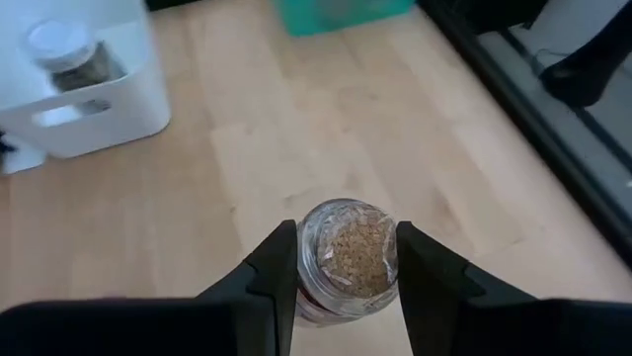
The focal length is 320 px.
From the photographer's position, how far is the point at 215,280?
262 mm

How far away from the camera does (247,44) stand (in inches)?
15.16

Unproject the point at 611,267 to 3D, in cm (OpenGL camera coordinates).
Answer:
(24.9, -7.4, -27.0)

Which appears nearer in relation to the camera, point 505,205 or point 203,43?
point 505,205

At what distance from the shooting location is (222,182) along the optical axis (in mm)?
302

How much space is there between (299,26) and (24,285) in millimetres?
366

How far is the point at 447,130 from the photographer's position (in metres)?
0.331

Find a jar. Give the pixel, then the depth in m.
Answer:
(348, 259), 0.093 m

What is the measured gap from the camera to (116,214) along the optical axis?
28.6 cm

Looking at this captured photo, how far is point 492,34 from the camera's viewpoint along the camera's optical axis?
162.5cm

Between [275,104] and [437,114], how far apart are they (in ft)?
0.573

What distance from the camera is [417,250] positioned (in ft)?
0.266

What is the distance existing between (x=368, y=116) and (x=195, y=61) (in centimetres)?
21.2

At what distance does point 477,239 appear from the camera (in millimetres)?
280

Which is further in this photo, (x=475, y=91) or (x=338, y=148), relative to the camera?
(x=475, y=91)

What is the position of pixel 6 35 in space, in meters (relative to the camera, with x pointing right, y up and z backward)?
(-0.313, 0.145, -0.318)

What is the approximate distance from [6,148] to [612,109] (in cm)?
199.9

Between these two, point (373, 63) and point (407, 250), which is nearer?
point (407, 250)
